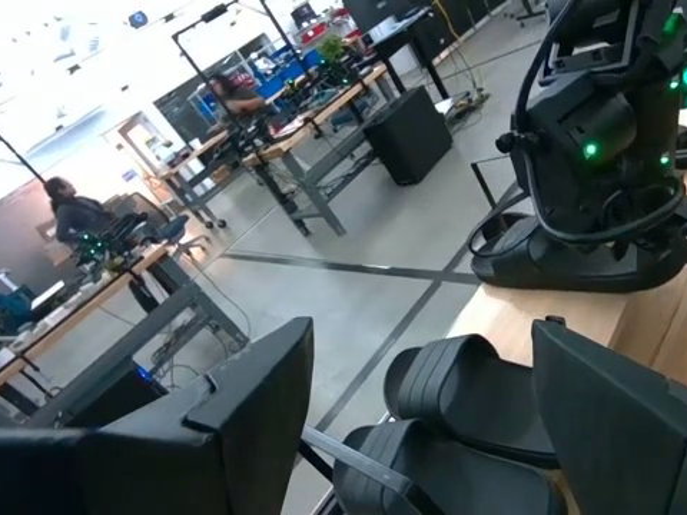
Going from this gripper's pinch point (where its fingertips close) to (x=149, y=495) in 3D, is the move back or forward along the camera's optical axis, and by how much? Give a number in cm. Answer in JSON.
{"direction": "back", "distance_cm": 6.4}

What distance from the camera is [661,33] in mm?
257

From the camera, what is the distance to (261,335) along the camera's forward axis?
324.3 centimetres

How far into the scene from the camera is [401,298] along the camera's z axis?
2.565 m

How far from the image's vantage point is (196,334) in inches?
126.15

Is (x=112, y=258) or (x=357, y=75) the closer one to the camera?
(x=112, y=258)

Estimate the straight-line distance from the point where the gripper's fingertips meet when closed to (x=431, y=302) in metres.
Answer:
2.303

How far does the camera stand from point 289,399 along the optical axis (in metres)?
0.085

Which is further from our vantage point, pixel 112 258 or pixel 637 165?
pixel 112 258

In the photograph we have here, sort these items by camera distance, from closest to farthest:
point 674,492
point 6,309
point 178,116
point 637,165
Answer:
point 674,492 < point 637,165 < point 6,309 < point 178,116

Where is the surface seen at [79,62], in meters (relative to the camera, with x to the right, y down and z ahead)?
(-2.408, -1.794, 4.484)

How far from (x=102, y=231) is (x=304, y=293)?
140.6 cm

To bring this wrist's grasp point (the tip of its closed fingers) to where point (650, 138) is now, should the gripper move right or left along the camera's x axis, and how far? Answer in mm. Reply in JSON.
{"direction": "right", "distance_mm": 170}

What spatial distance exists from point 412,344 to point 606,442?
2.166 meters

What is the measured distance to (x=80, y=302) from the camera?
9.163 ft

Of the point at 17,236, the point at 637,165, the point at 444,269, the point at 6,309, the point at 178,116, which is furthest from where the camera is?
the point at 178,116

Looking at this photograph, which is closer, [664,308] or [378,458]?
[378,458]

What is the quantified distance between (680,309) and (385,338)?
1.934 meters

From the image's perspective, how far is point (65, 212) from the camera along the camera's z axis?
3280 mm

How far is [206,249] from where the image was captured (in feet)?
17.642

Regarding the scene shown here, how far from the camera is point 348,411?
207.2cm

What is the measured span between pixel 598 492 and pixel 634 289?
0.445 metres

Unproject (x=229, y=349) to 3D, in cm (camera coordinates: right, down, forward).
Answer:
(-75.5, 62.2, 319.6)

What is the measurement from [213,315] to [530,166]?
3.051 meters

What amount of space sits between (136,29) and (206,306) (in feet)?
10.346

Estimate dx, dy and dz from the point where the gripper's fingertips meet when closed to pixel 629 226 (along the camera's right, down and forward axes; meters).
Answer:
(0.177, -0.041, 0.194)

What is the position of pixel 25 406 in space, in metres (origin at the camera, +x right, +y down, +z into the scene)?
(-1.802, 0.853, 2.793)
